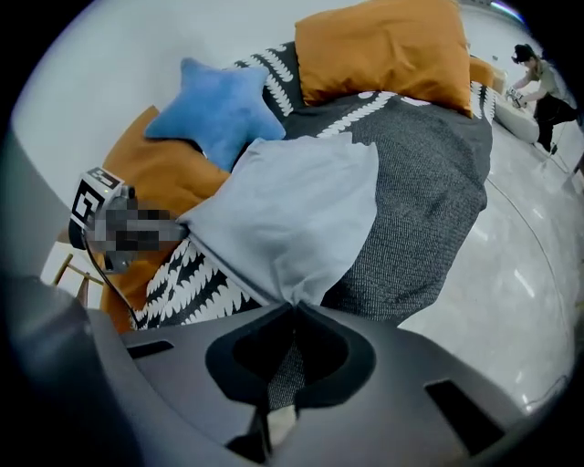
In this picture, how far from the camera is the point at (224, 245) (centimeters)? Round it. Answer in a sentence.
The point at (224, 245) appears at a camera distance of 16cm.

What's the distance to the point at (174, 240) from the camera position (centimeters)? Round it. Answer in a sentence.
The scene depth at the point at (174, 240) is 18cm.

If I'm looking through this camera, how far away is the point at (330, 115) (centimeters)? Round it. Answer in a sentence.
Looking through the camera, the point at (330, 115) is about 28cm away.

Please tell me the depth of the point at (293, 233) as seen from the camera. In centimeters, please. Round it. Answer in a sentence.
Looking through the camera, the point at (293, 233) is about 14cm away.

